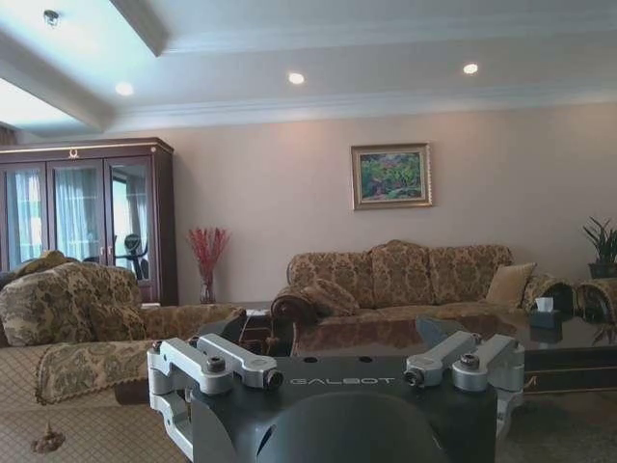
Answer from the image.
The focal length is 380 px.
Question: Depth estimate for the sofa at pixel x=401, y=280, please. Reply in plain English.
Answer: I'd estimate 11.3 ft.

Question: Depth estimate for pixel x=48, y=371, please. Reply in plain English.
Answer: I'd estimate 4.4 ft.

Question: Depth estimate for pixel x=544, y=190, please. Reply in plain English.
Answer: I'd estimate 12.5 ft.

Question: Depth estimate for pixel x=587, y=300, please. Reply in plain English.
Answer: I'd estimate 8.9 ft.

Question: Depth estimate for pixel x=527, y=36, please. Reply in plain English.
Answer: I'd estimate 9.4 ft.

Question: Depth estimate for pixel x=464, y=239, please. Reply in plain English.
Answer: I'd estimate 12.4 ft.

